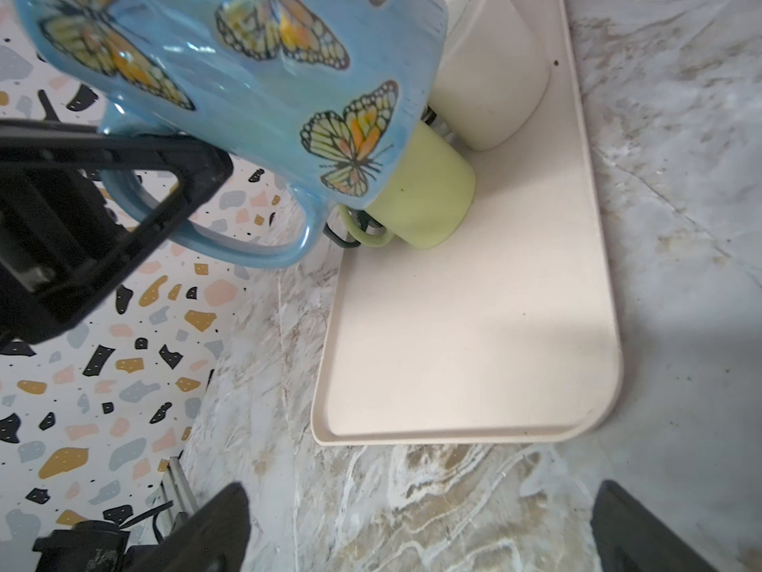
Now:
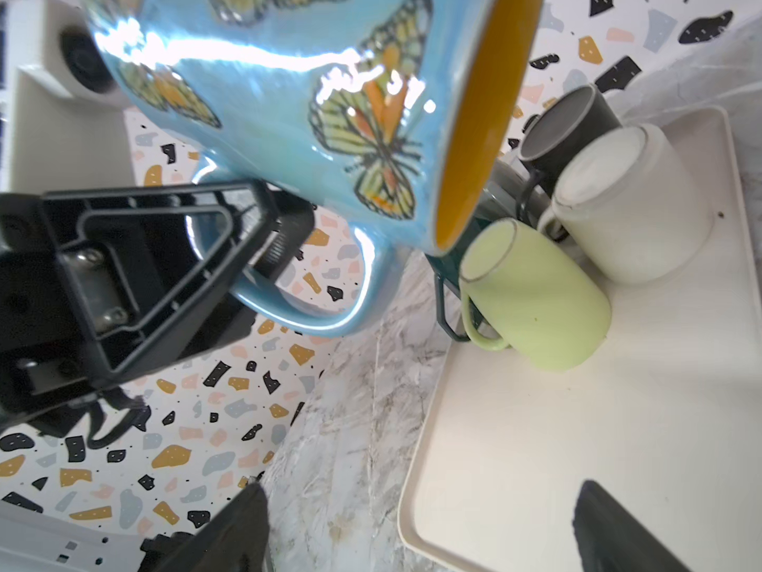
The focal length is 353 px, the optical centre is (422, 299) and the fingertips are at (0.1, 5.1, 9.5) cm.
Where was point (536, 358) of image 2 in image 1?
[419, 239]
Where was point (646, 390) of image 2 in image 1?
[507, 233]
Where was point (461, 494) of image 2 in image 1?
[367, 382]
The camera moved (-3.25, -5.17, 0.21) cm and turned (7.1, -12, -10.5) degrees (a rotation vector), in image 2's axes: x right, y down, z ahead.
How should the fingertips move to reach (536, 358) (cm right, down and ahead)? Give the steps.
Match in image 1: (419, 239)
Lens distortion: small, but non-square pixels can throw off triangulation
Depth ≈ 28.5 cm
Right of the camera ≈ 9.3 cm
Down from the camera ≈ 4.4 cm
Offset = (right, down, depth) − fingertips = (9.3, 4.4, 28.5) − (0.1, 5.1, 9.5) = (9.2, -0.7, 19.0) cm
Between the fingers? no
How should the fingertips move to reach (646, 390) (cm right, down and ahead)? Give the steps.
Match in image 1: (507, 233)
Lens distortion: small, but non-square pixels can throw off triangulation
Depth ≈ 22.8 cm
Right of the camera ≈ 14.5 cm
Down from the camera ≈ 5.5 cm
Offset = (right, down, depth) − fingertips = (14.5, 5.5, 22.8) − (0.1, 5.1, 9.5) = (14.4, 0.4, 13.3) cm
Between the fingers? no
